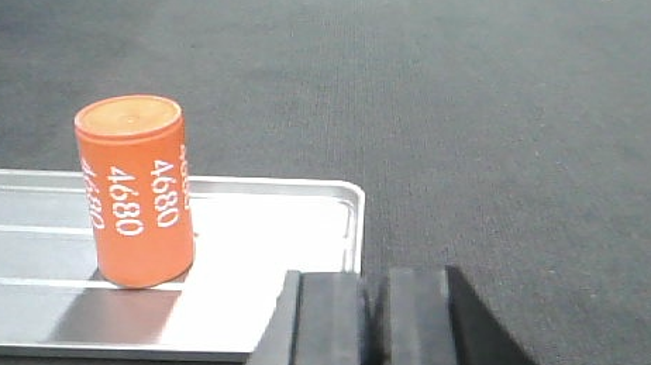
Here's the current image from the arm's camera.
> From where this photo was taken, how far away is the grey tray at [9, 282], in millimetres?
Roughly 335 mm from the viewpoint.
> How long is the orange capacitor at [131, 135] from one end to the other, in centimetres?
It comes to about 9.1 cm.
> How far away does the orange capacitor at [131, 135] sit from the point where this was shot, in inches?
I'd say 12.0 in.
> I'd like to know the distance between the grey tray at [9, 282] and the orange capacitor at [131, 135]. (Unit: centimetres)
approx 10.3 cm
